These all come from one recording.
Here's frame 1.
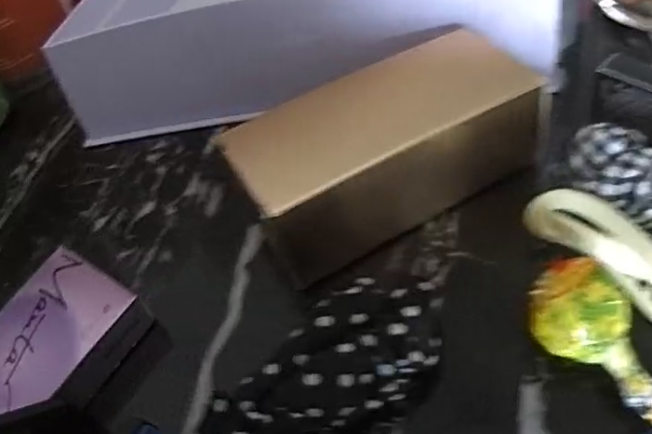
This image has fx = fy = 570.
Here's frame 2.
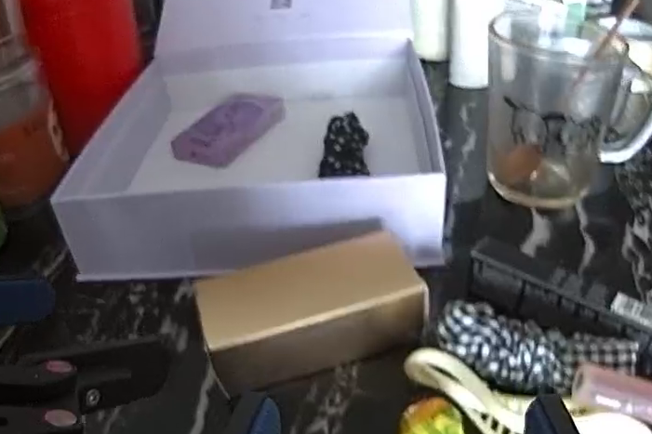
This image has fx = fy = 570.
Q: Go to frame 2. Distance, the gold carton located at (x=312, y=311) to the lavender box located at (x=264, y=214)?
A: ~3 inches
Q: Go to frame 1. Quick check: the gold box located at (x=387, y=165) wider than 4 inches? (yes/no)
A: no
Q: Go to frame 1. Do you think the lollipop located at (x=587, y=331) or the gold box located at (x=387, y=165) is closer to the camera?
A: The lollipop is closest.
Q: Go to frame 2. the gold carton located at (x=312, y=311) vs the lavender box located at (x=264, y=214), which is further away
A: It's the lavender box.
